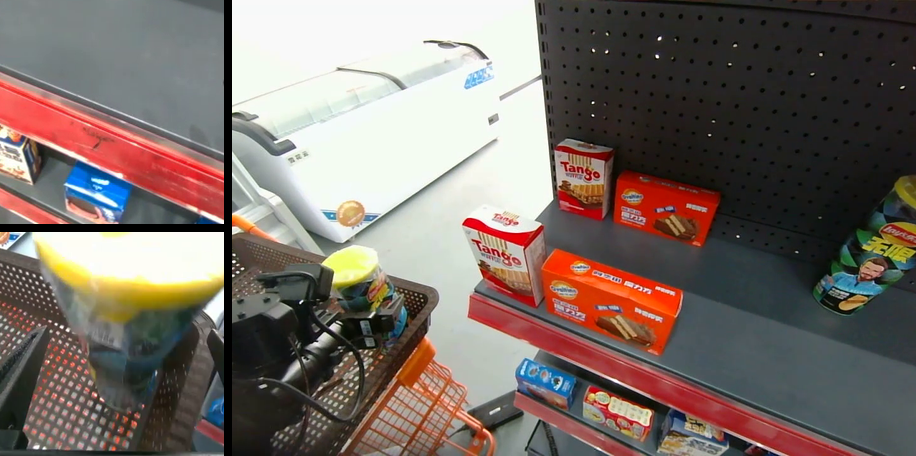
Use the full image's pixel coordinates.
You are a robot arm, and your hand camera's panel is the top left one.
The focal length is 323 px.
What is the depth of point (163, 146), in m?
0.229
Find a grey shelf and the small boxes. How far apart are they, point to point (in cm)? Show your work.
Grey shelf: pixel (162, 24), depth ≈ 31.9 cm
Small boxes: pixel (98, 191), depth ≈ 43.8 cm
Offset in the image plane ≈ 21.4 cm
Depth offset = 43.8 - 31.9 = 11.9 cm
Total distance = √(offset in the image plane² + depth offset²) = √(21.4² + 11.9²) = 24.5 cm
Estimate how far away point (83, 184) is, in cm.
44.5
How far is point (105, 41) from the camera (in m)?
0.304
